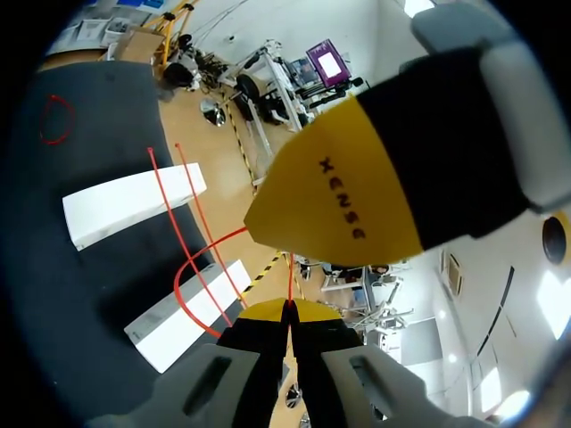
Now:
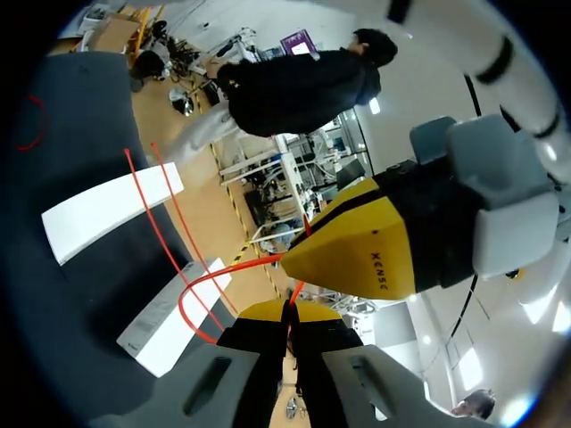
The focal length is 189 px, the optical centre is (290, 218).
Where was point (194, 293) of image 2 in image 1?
[210, 293]
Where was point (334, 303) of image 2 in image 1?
[363, 318]
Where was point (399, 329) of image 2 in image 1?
[426, 347]
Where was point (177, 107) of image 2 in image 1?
[209, 118]
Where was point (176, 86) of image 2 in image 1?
[206, 98]
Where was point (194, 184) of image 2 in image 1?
[224, 191]
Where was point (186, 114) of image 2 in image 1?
[217, 125]
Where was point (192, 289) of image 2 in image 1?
[207, 289]
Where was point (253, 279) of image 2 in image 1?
[282, 290]
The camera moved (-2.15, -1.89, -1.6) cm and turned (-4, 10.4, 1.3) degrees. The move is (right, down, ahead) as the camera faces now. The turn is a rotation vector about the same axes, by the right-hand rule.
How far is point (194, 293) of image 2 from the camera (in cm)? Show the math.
Match in image 1: (210, 293)
Lens distortion: too large to triangulate
Depth ≈ 28.6 cm
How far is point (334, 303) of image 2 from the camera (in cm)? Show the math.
Match in image 1: (363, 318)
Lens distortion: too large to triangulate
Depth ≈ 255.4 cm
